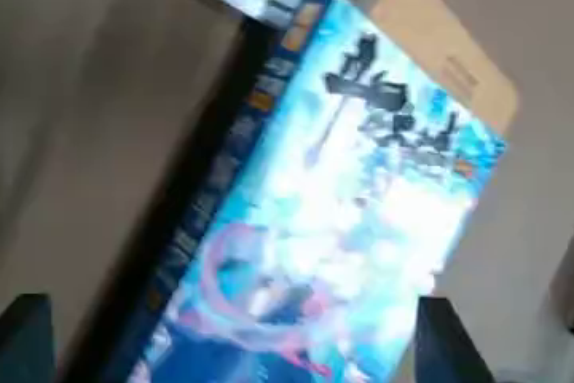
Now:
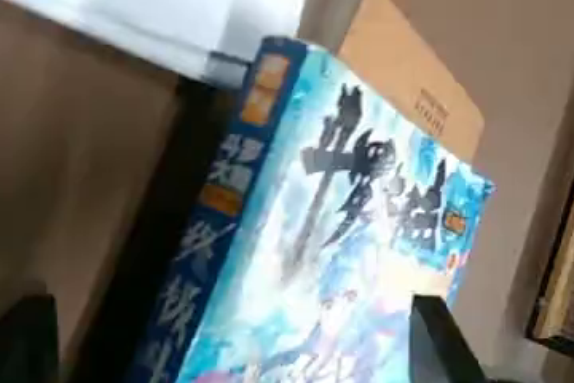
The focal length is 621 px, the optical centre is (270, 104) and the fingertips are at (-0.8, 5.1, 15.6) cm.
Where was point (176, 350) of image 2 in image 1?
[218, 201]
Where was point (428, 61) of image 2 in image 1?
[456, 34]
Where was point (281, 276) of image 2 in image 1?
[302, 168]
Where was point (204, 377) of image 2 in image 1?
[236, 224]
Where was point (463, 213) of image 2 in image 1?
[472, 161]
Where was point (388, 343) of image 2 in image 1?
[390, 253]
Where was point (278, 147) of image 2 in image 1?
[304, 67]
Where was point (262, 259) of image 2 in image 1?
[287, 149]
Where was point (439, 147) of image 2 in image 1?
[452, 101]
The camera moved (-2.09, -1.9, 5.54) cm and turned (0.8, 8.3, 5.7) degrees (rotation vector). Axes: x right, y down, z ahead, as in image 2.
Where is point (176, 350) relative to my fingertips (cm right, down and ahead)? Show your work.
Match in image 1: (218, 201)
Lens distortion: small
Corrected for the turn = (218, 201) rotated by (-0.8, -8.3, -5.7) degrees = (136, 221)
Parallax in y = 221 - 350 = -129 px
Pixels from centre = 221 - 104 = 117 px
Depth = (focal length * move down - pixels from centre * move ahead) / parallax = (621 * (-1.9) - 117 * 5.54) / (-129) = (-1179.9 - 648.18) / (-129) = -1828.08 / (-129) = 14.2 cm
Right of the camera = (x - centre x) * depth / focal length = (176 - 270) * 14.2 / 621 = -2.1 cm
Down from the camera = (y - centre y) * depth / focal length = (350 - 104) * 14.2 / 621 = 5.6 cm
From the fingertips = (right, down, depth) - fingertips = (-2.1, 5.6, 14.2) - (-0.8, 5.1, 15.6) = (-1.3, 0.5, -1.4) cm
Between the fingers? yes
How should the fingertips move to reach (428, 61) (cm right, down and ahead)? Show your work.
Match in image 1: (456, 34)
Lens distortion: small
Corrected for the turn = (456, 34) rotated by (-0.8, -8.3, -5.7) degrees = (354, 32)
Parallax in x = 354 - 428 = -74 px
Pixels from centre = 354 - 270 = 84 px
Depth = (focal length * move right - pixels from centre * move ahead) / parallax = (621 * (-2.09) - 84 * 5.54) / (-74) = (-1297.89 - 465.36) / (-74) = -1763.25 / (-74) = 23.8 cm
Right of the camera = (x - centre x) * depth / focal length = (428 - 270) * 23.8 / 621 = 6.1 cm
Down from the camera = (y - centre y) * depth / focal length = (61 - 104) * 23.8 / 621 = -1.6 cm
From the fingertips = (right, down, depth) - fingertips = (6.1, -1.6, 23.8) - (-0.8, 5.1, 15.6) = (6.9, -6.7, 8.2) cm
Between the fingers? no
